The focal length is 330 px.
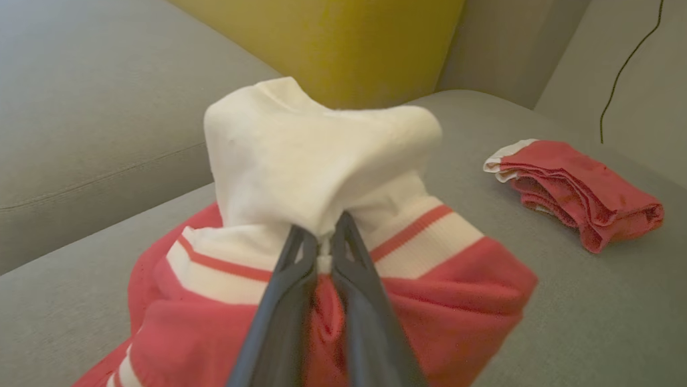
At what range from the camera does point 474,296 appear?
9.1 cm

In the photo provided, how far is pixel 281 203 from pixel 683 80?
983 mm

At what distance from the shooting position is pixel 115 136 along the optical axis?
1.508 feet

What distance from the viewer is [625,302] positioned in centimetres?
32.5

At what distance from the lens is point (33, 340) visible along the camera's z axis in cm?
23.0

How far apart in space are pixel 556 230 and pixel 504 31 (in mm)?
496

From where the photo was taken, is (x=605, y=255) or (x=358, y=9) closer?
(x=605, y=255)

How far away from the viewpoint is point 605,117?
830 mm

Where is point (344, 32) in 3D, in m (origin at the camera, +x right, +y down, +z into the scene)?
(0.002, -0.291, 0.587)

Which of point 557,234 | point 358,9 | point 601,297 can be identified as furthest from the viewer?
point 358,9

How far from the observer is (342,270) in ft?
0.260

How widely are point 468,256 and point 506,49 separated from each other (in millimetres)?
750

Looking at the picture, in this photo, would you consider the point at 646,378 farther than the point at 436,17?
No

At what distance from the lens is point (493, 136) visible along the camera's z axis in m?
0.522

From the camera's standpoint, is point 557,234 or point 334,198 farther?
point 557,234

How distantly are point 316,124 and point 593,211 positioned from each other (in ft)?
1.172

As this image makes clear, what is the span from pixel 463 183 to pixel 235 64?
0.531 m

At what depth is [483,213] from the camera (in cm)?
37.6

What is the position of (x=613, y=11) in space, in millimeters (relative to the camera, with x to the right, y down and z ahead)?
(607, -408, 738)

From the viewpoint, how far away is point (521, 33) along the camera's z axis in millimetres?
668

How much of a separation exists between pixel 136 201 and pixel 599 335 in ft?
1.834

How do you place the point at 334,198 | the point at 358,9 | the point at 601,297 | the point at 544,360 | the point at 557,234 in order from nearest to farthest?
the point at 334,198 → the point at 544,360 → the point at 601,297 → the point at 557,234 → the point at 358,9

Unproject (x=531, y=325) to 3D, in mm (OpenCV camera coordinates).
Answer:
(161, 113, 287)
